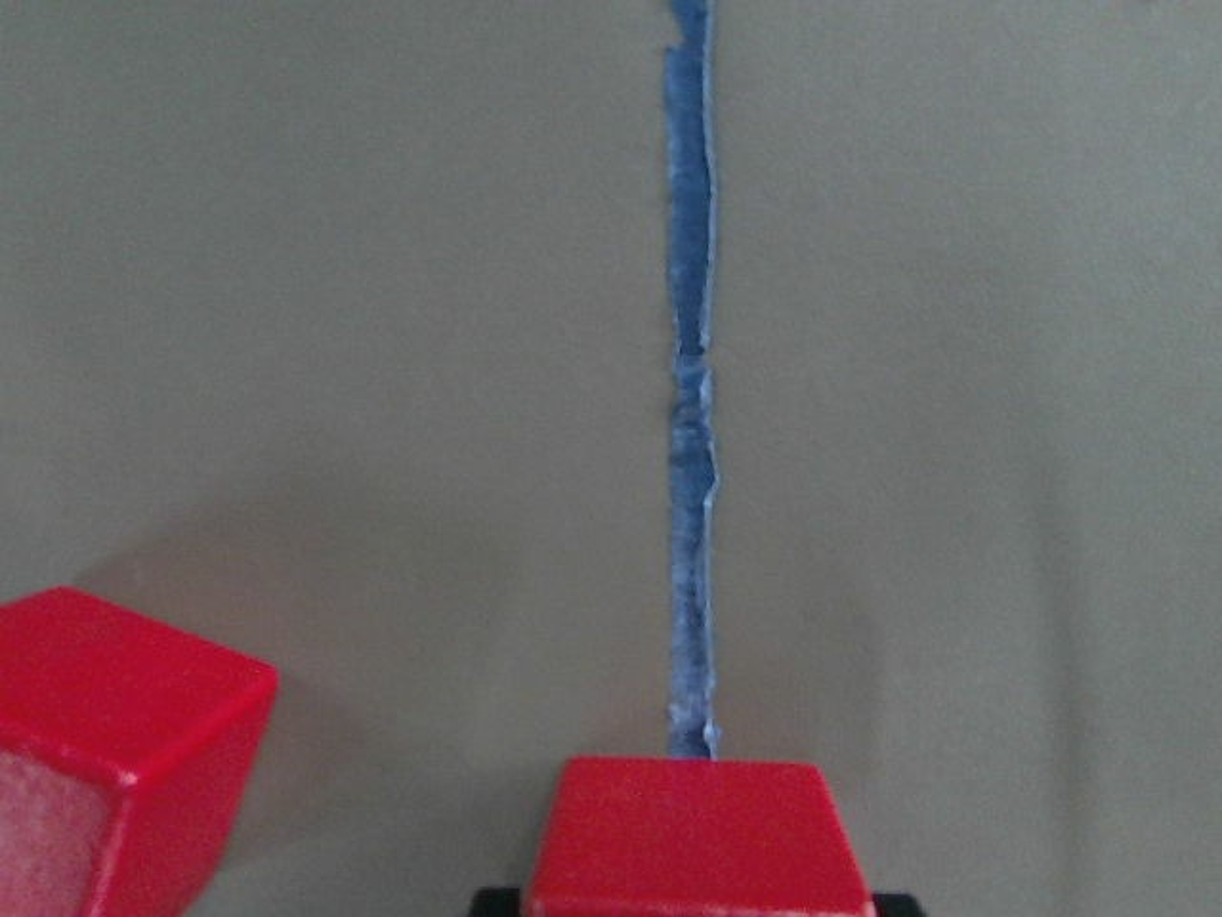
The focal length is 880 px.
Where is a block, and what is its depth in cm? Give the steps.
Position in the image: (652, 835)
Endpoints: (545, 837), (846, 837)
Span in pixels = 846 - 545 = 301 px
Actual span ≈ 4.7 cm
Depth = focal length * actual span / span in pixels = 880 * 4.7 / 301 = 13.7 cm
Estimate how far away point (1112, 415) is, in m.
0.162
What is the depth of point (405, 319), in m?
0.168
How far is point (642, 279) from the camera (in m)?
0.165
